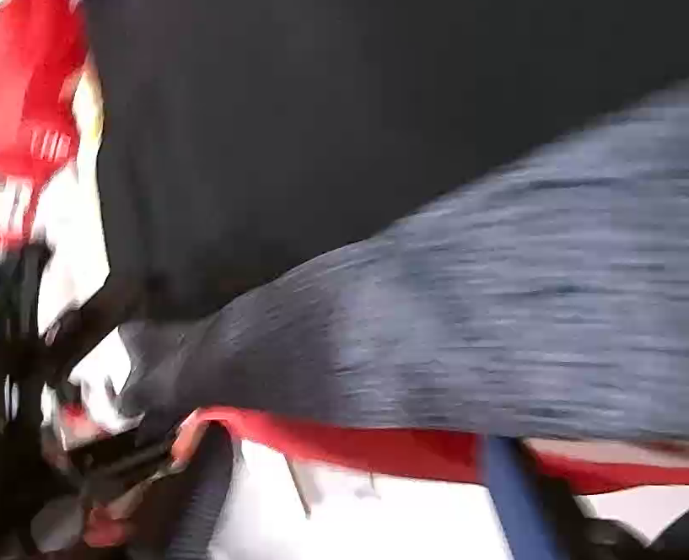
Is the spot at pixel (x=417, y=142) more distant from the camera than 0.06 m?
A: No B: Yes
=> B
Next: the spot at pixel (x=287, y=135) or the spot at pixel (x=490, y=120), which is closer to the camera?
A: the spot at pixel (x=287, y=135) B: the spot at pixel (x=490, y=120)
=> B
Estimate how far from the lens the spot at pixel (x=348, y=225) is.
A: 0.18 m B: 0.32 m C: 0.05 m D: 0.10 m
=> A
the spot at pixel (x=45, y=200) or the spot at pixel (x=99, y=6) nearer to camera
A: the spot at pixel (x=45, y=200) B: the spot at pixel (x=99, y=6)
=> B
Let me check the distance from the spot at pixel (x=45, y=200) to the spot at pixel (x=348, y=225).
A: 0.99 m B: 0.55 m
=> A
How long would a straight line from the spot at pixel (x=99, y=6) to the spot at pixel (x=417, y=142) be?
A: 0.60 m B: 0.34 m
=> B
